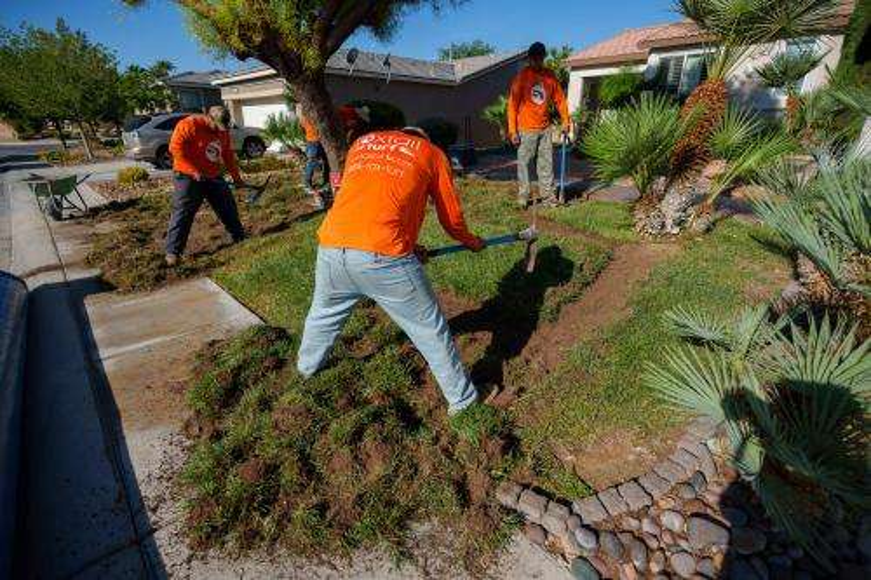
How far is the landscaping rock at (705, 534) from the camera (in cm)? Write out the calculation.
Opposite edges: (686, 532), (728, 532)
Real size ≈ 18.3 cm
Size in the image = 728 − 686 = 42 px
Focal length ≈ 480 px
Depth = focal length × real size ÷ size in the image = 480 × 18.3 ÷ 42 = 209.1 cm
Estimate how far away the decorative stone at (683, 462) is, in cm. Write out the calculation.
Opposite edges: (673, 450), (692, 475)
Real size ≈ 15.6 cm
Size in the image = √((692 − 673)² + (475 − 450)²) = 31 px
Depth = focal length × real size ÷ size in the image = 480 × 15.6 ÷ 31 = 241.5 cm
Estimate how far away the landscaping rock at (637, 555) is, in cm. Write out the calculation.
Opposite edges: (634, 537), (642, 570)
Real size ≈ 14.5 cm
Size in the image = √((642 − 634)² + (570 − 537)²) = 34 px
Depth = focal length × real size ÷ size in the image = 480 × 14.5 ÷ 34 = 204.7 cm
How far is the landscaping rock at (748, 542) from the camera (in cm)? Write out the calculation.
Opposite edges: (730, 541), (767, 541)
Real size ≈ 15.3 cm
Size in the image = 767 − 730 = 37 px
Depth = focal length × real size ÷ size in the image = 480 × 15.3 ÷ 37 = 198.5 cm
